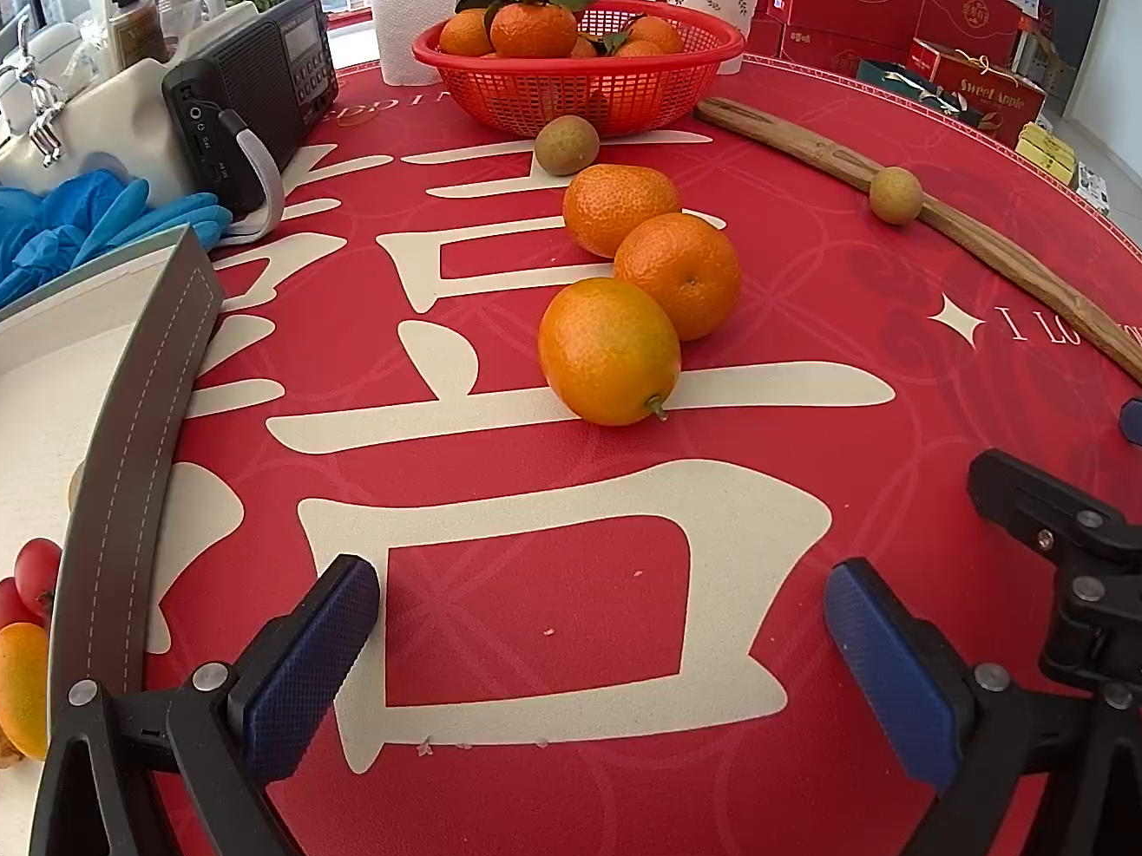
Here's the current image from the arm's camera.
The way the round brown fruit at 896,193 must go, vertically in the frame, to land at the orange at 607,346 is down.
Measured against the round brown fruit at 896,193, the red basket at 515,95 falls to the left in the image.
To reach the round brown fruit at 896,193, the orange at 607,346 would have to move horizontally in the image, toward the right.
